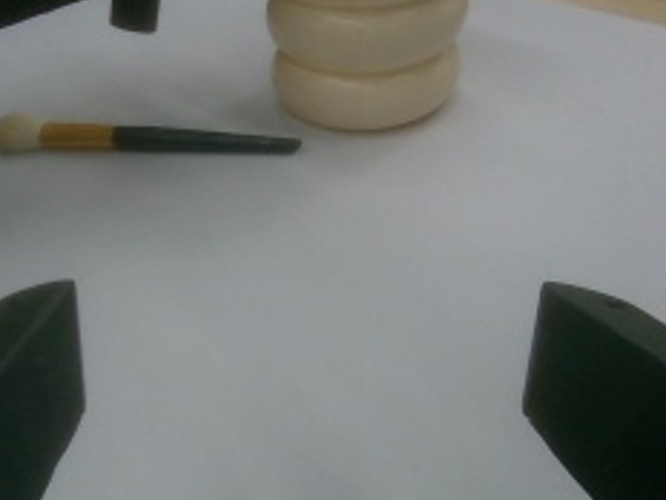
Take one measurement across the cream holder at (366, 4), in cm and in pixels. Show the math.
True span ~ 9.1 cm
Edges: (271, 28), (460, 28)
Span in the image = 460 - 271 = 189 px
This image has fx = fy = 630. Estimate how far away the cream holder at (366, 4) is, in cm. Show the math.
Distance from the camera = focal length * true span / span in the image = 630 * 9.1 / 189 = 30.3 cm
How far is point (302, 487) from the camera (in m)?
0.191
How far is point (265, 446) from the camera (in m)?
0.202
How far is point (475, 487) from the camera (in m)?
0.185
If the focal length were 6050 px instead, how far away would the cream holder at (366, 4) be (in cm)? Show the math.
Distance from the camera = focal length * true span / span in the image = 6050 * 9.1 / 189 = 291.3 cm
